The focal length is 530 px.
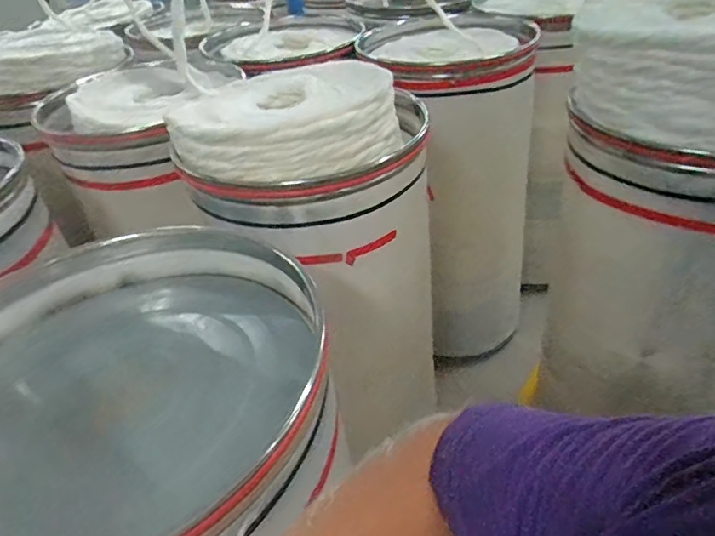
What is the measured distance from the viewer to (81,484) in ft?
1.895

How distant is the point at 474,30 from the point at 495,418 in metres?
1.487

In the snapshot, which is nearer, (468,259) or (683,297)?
(683,297)

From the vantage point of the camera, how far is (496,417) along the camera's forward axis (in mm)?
352

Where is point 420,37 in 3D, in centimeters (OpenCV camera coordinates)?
(19.9, -71.8, 164.1)

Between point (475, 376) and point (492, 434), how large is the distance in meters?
1.817

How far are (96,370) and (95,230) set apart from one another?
80.6 centimetres

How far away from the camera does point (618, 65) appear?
0.942m

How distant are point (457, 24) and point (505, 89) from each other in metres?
0.250

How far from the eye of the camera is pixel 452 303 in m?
2.143

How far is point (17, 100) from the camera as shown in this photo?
5.110 feet

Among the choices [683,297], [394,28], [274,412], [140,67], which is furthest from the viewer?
[394,28]

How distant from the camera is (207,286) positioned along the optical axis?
837mm

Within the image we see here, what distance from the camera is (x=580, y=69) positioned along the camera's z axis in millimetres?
1033

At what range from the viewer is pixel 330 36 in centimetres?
180.4

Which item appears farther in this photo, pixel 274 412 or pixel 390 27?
pixel 390 27

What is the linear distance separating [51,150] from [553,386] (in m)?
1.436

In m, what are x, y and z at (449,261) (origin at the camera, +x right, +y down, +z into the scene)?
(0.367, -0.025, 2.081)

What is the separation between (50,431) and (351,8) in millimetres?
1952

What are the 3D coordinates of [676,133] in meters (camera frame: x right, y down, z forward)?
(0.566, -0.239, 0.911)

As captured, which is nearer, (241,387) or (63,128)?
(241,387)

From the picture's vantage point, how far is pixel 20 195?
3.589 ft

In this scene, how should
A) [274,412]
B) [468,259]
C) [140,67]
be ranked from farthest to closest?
[468,259]
[140,67]
[274,412]
